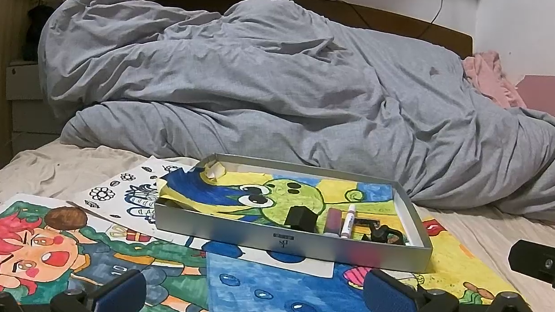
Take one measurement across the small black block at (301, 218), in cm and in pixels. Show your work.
True size ≈ 3.8 cm
Opposite edges: (287, 215), (316, 221)
Apparent size = √((316 − 287)² + (221 − 215)²) = 30 px
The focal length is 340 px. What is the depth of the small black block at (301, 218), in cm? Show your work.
Distance from the camera = focal length × true size / apparent size = 340 × 3.8 / 30 = 43.1 cm
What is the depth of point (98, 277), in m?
0.31
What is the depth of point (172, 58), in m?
0.70
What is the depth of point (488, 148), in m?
0.54
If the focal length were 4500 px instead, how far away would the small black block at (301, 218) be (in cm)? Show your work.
Distance from the camera = focal length × true size / apparent size = 4500 × 3.8 / 30 = 570.0 cm
